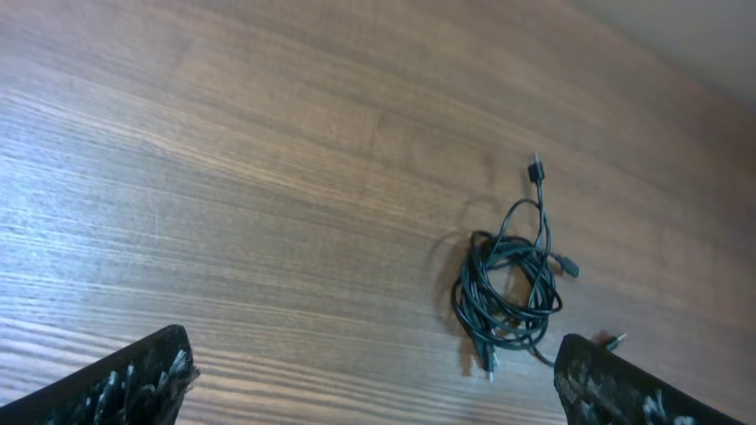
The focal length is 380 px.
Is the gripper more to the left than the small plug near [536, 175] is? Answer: yes
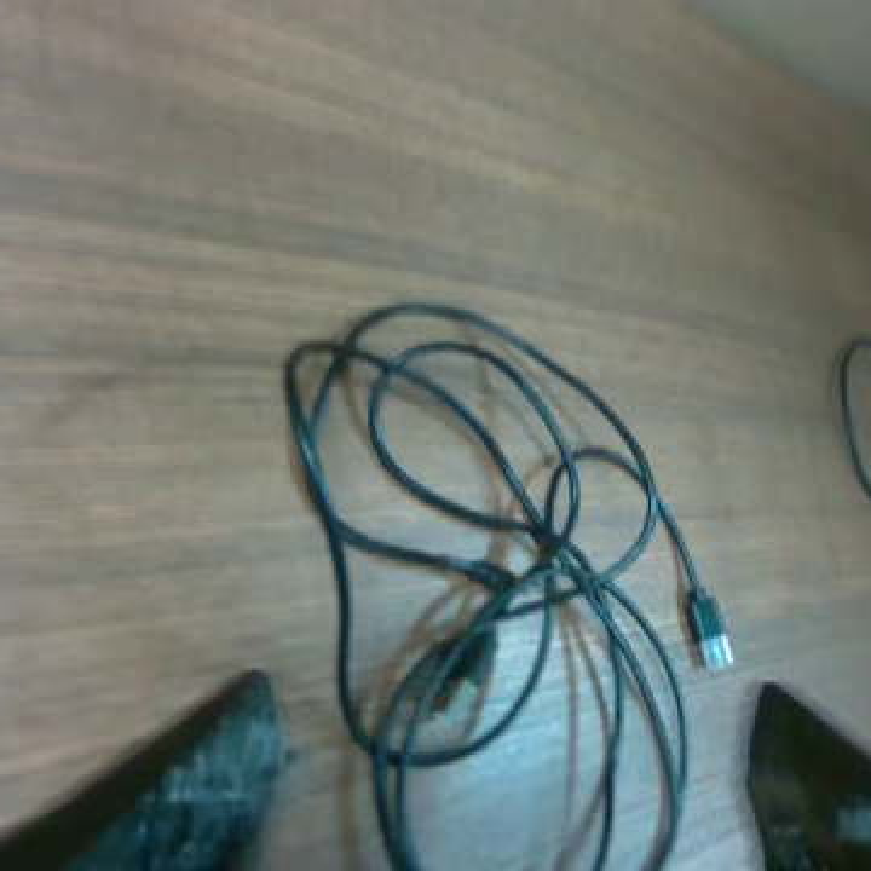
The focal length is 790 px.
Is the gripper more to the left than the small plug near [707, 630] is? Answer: yes
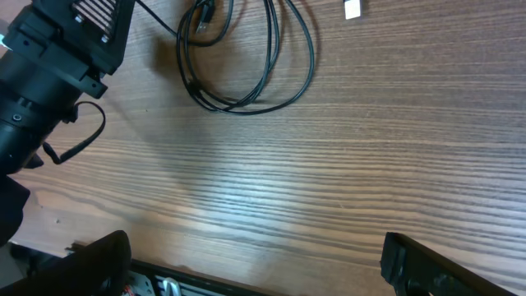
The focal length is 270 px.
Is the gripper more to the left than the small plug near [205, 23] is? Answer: no
